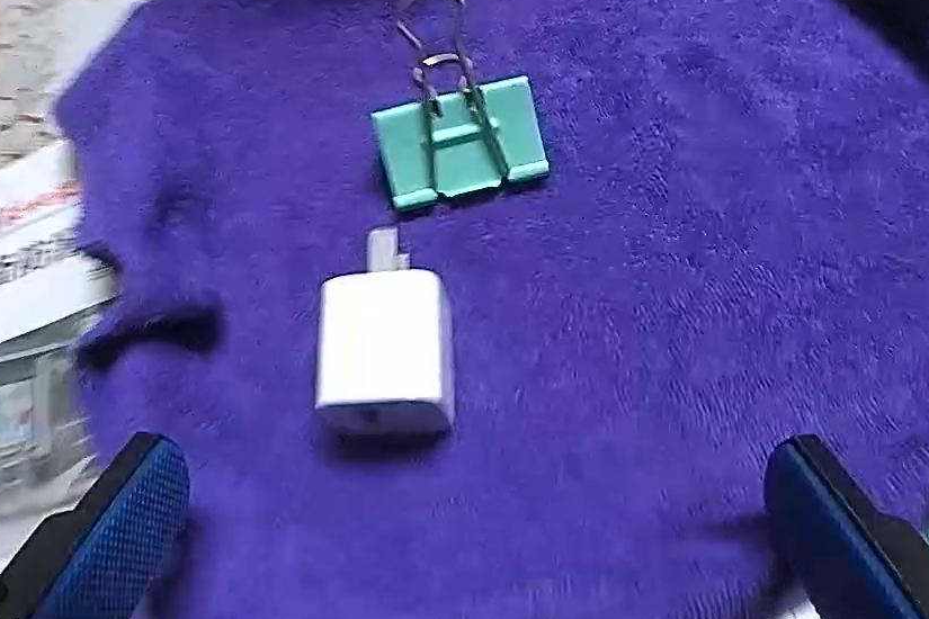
If air were blown at the purple towel at 784,225 from the outside inward toward the photo's middle, which way would the purple towel at 784,225 be pushed, left or right?
=> Left.
Trimming the image upward from its lower edge, which of the green clip at 472,138 or the white charger at 384,322 is the last to be trimmed off?
=> The green clip.
